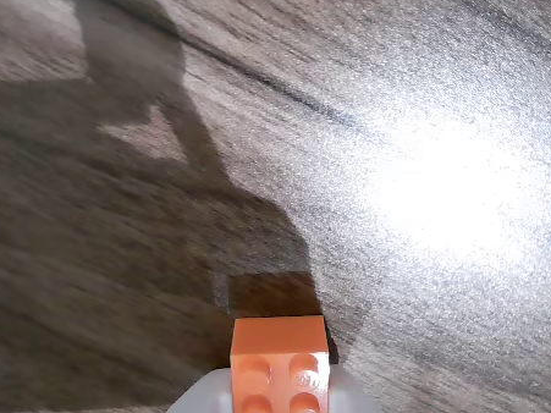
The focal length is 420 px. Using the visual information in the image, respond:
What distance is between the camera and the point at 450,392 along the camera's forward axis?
3.67 inches

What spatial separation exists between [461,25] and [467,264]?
1.75 inches

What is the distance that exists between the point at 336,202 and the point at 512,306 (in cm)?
4.5

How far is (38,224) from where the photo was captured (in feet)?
0.249

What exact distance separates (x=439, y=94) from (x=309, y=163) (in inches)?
1.00

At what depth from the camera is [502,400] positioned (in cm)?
9.5

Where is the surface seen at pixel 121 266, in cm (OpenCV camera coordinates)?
(-2.9, 1.1, 7.9)

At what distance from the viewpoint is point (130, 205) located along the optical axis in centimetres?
7.6

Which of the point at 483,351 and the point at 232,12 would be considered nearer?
the point at 232,12

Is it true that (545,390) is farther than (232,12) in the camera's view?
Yes

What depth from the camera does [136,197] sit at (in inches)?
3.00

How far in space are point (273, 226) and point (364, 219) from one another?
0.018 meters

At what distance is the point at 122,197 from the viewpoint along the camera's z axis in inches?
2.99

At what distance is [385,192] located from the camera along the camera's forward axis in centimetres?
8.0

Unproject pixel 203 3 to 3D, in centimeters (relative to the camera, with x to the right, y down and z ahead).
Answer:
(-1.2, -3.2, 6.9)

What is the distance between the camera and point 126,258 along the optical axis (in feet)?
0.259

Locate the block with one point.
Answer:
(280,395)
